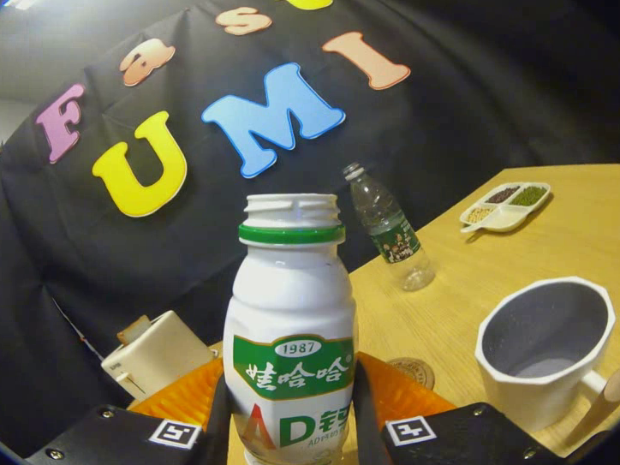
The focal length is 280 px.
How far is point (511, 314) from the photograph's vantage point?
0.124 meters

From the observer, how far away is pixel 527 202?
0.368 meters

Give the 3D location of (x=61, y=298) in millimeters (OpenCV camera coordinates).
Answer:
(-781, 229, 598)

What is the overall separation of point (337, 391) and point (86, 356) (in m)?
0.899

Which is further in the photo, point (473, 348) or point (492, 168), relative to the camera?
point (492, 168)

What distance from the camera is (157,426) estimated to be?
54mm

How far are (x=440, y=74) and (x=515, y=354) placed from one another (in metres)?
0.989

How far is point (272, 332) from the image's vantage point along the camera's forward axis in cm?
8.5

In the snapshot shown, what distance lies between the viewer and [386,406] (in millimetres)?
79

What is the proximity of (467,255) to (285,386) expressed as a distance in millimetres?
380

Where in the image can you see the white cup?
(544, 353)

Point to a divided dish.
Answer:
(506,205)

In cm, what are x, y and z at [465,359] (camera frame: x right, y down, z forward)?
(14.0, 12.6, 19.7)

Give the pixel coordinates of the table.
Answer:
[606,233]

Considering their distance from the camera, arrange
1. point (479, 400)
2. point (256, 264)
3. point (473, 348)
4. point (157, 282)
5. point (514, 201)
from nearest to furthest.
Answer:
point (256, 264) < point (479, 400) < point (473, 348) < point (514, 201) < point (157, 282)

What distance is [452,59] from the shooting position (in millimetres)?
692

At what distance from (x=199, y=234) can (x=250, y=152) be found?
28.3 centimetres

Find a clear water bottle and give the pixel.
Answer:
[390,227]

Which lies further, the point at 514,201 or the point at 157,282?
the point at 157,282

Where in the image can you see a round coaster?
(412,370)

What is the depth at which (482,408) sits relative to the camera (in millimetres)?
60

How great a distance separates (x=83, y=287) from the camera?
0.628 meters
